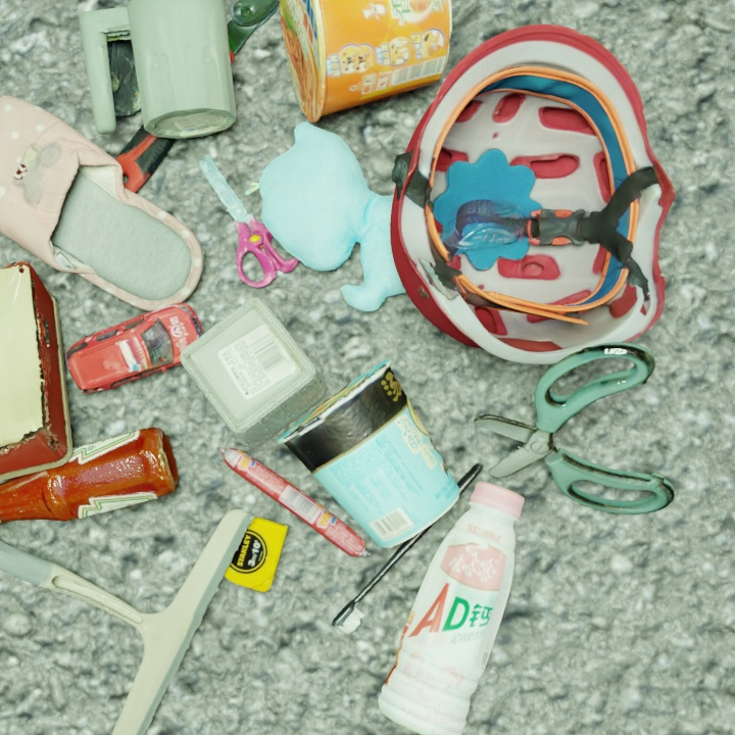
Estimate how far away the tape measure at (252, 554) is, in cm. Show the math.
Opposite edges: (267, 519), (246, 587)
True size parallel to the image plane ~ 5.9 cm
Size in pixels = sqrt((267 - 246)**2 + (587 - 519)**2) = 71 px
Focal length ~ 940 px
Depth = focal length * true size / size in pixels = 940 * 5.9 / 71 = 78.1 cm
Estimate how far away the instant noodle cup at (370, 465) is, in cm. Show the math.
Opposite edges: (332, 396), (428, 527)
True size parallel to the image plane ~ 12.9 cm
Size in pixels = sqrt((428 - 332)**2 + (527 - 396)**2) = 162 px
Depth = focal length * true size / size in pixels = 940 * 12.9 / 162 = 74.9 cm
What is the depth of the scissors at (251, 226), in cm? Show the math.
Opposite edges: (199, 161), (292, 271)
True size parallel to the image plane ~ 12.6 cm
Size in pixels = sqrt((292 - 199)**2 + (271 - 161)**2) = 144 px
Depth = focal length * true size / size in pixels = 940 * 12.6 / 144 = 82.2 cm
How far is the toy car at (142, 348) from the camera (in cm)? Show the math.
Opposite edges: (69, 373), (202, 325)
True size parallel to the image plane ~ 11.8 cm
Size in pixels = sqrt((202 - 69)**2 + (373 - 325)**2) = 141 px
Depth = focal length * true size / size in pixels = 940 * 11.8 / 141 = 78.7 cm
